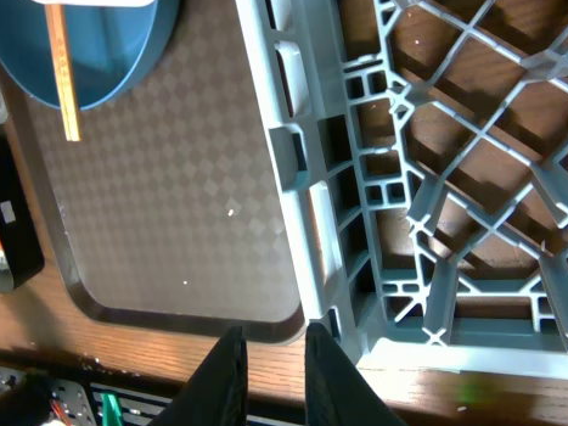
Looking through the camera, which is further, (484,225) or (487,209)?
(487,209)

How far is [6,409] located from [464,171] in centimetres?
55.3

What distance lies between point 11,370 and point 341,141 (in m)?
0.561

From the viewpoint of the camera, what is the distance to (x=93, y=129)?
1.175ft

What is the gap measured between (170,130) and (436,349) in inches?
9.93

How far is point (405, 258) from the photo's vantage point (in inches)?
10.44

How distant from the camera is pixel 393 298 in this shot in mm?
269

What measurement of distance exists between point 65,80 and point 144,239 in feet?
0.503

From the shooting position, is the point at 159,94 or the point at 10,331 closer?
the point at 159,94

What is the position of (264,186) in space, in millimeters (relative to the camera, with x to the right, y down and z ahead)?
(-15, -20, 298)

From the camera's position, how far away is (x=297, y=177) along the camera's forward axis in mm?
191

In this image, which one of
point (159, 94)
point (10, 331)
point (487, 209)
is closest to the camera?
point (487, 209)

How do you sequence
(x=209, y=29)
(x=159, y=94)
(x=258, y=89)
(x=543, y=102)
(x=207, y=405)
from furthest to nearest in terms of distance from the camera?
(x=159, y=94), (x=209, y=29), (x=543, y=102), (x=258, y=89), (x=207, y=405)

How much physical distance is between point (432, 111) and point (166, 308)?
295 mm

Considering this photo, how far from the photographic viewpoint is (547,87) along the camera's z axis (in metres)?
0.210

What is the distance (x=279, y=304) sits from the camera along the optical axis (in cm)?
32.4

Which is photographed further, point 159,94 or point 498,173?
point 159,94

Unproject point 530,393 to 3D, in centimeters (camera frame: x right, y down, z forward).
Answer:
(16.0, 11.8, 26.2)

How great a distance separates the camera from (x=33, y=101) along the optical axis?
0.382 metres

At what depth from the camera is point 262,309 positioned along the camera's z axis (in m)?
0.332

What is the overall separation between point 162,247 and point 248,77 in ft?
0.580

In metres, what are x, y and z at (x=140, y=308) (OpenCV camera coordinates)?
(-0.149, 0.099, 0.401)

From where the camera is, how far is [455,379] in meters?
0.281
